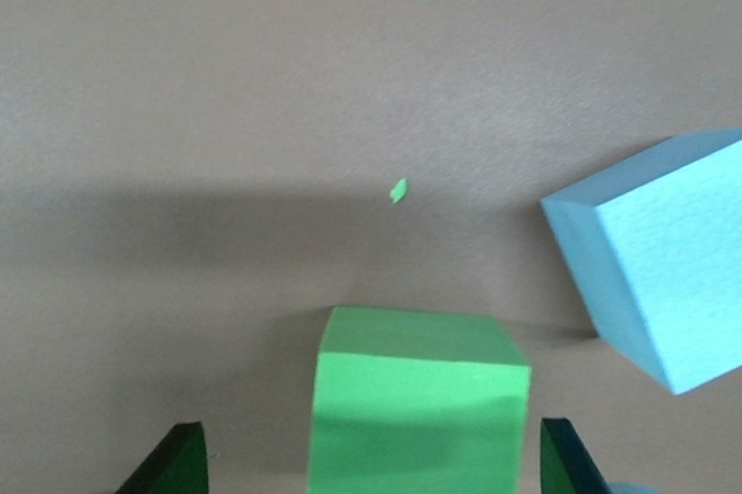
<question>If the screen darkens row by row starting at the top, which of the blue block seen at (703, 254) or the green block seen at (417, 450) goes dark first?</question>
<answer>The blue block</answer>
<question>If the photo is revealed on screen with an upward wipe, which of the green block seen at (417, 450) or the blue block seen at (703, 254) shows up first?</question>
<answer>The green block</answer>
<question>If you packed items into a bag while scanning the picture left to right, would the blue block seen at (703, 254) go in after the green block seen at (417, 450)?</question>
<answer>Yes</answer>
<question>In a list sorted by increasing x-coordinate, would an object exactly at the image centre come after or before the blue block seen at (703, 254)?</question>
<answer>Before</answer>
